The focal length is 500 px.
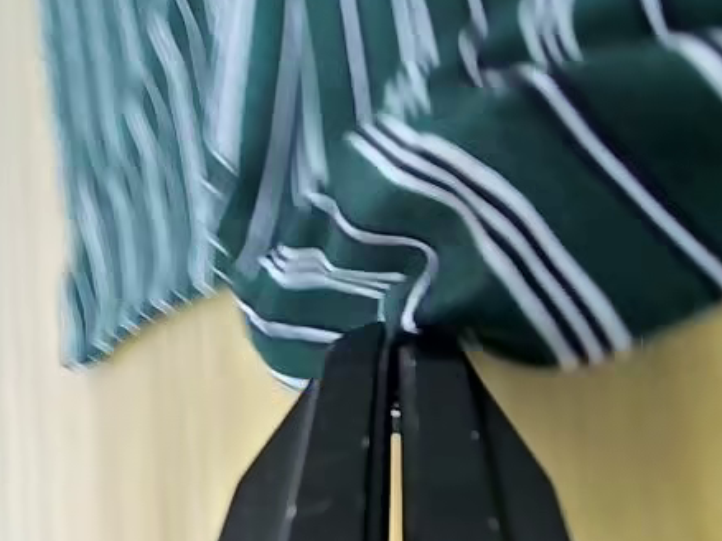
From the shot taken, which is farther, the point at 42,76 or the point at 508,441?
the point at 42,76

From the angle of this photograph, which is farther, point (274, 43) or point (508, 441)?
point (274, 43)

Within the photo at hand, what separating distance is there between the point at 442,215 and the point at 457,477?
57 millimetres

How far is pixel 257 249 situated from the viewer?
15.4cm

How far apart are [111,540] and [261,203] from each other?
0.227 meters

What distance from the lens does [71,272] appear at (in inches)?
11.21

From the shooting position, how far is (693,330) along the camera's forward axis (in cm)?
9.0

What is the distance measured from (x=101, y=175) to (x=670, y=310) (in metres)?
0.268

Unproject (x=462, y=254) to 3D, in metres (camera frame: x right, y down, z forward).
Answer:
(0.020, -0.003, 0.099)

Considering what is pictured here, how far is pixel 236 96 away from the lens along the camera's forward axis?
0.167 meters

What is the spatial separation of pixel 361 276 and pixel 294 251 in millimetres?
29

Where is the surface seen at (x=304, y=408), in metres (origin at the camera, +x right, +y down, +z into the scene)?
(-0.008, 0.019, 0.071)

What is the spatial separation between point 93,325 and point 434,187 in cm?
23.4

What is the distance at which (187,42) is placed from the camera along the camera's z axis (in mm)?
206

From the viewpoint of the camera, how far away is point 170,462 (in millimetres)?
229

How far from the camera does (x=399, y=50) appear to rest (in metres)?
0.122

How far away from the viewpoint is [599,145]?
0.087 meters

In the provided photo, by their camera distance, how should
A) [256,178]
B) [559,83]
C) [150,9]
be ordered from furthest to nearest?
1. [150,9]
2. [256,178]
3. [559,83]

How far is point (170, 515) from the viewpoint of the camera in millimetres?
230

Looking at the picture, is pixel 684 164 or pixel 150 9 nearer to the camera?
pixel 684 164

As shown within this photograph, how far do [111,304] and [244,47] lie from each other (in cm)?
15.4

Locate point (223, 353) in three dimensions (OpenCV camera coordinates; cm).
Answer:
(-5.4, 3.3, 19.9)

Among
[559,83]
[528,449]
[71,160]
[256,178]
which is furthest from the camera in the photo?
[71,160]
